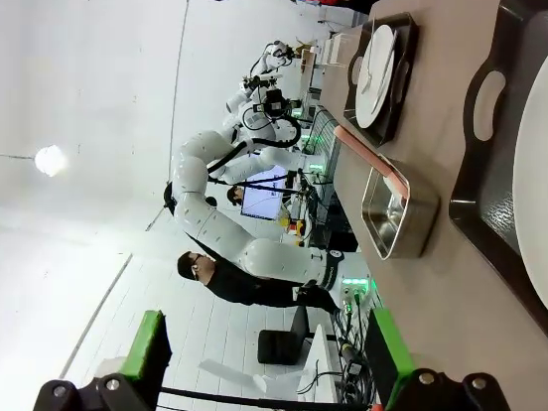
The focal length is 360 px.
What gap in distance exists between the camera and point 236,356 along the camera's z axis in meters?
3.308

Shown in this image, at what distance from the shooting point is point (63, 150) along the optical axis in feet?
14.580

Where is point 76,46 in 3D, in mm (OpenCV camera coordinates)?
(-2495, -2050, 3776)

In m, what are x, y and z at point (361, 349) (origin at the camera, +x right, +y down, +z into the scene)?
(0.271, 0.443, 1.021)

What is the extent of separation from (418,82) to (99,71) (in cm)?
446.2

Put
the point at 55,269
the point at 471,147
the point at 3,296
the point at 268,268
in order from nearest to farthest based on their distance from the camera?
the point at 471,147, the point at 268,268, the point at 3,296, the point at 55,269

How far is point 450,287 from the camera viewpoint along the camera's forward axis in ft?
1.361

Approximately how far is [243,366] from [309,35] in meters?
3.825

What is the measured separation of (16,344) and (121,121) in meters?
3.013

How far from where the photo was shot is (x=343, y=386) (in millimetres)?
1033

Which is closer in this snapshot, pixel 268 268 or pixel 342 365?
pixel 268 268

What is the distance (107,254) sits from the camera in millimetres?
4040

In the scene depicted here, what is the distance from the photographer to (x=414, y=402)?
8.1 centimetres

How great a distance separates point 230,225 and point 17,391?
284.3 centimetres

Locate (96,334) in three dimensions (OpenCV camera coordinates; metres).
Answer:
(-1.746, 1.243, 3.066)

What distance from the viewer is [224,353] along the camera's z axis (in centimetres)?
330.4

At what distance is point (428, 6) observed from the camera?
1.838 ft

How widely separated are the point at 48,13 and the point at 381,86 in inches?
185.54

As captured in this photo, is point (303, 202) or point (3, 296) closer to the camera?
point (303, 202)

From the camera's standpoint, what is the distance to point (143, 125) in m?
4.418

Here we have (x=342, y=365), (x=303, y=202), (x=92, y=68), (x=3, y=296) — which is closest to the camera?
(x=342, y=365)

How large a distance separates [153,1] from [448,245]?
4.397m

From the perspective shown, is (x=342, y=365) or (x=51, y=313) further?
(x=51, y=313)
